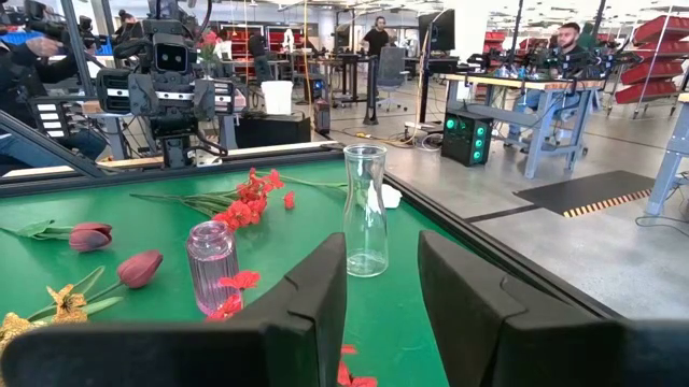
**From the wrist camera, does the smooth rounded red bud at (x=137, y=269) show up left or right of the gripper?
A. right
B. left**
B

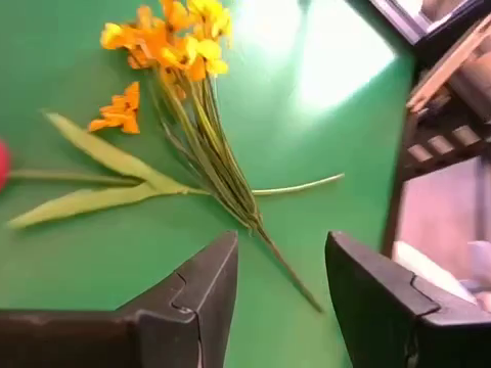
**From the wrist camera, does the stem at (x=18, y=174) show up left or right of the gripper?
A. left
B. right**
A

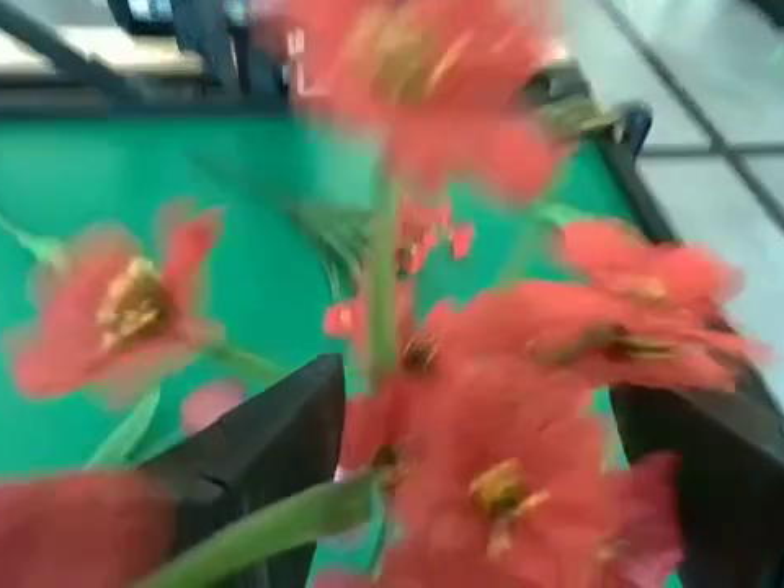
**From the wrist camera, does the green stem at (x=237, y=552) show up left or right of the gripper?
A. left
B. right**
A

